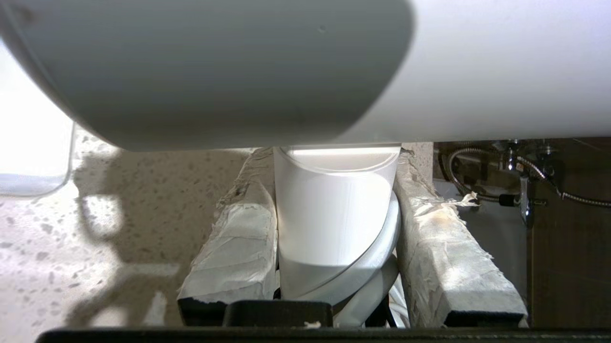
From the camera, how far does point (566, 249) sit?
94.3 centimetres

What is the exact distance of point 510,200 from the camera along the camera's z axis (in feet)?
2.151

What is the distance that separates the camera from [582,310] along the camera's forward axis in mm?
946

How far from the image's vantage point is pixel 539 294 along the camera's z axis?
99.6 centimetres

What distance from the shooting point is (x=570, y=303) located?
0.951m

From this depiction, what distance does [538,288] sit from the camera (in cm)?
99.6

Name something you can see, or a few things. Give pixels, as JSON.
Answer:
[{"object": "hair dryer", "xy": [334, 209]}]

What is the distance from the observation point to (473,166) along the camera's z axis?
34.00 inches
